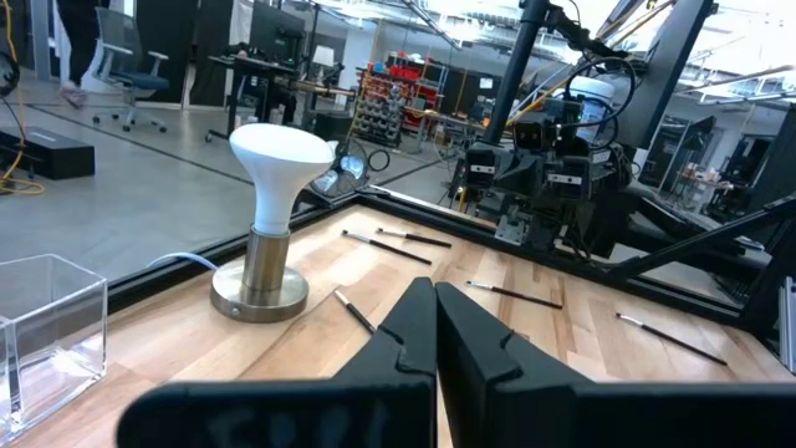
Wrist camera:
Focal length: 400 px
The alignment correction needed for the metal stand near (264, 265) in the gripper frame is 128 mm to the left and 92 mm down.
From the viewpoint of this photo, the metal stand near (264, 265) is 342 mm away.
